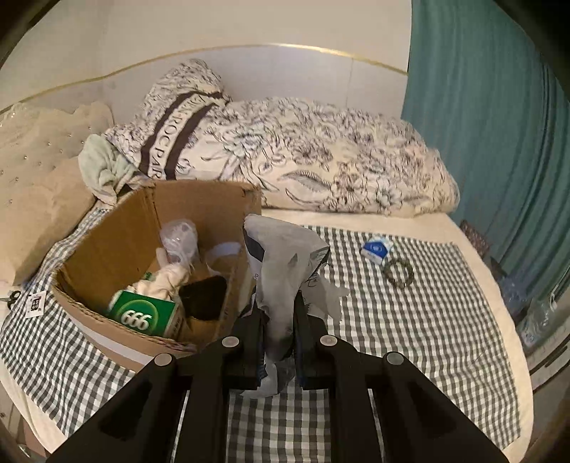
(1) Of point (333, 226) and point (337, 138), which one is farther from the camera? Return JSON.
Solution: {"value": "point (337, 138)"}
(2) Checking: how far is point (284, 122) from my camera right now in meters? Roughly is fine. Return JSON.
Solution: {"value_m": 0.58}
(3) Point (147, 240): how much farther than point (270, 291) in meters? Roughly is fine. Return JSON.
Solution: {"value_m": 0.27}
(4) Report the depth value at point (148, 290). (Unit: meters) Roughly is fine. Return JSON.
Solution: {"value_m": 0.27}
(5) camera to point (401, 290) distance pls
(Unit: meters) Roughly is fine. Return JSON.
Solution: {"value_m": 0.38}
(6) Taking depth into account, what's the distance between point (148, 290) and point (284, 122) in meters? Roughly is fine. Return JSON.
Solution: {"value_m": 0.57}
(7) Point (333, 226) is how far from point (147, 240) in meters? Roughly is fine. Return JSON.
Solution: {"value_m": 0.42}
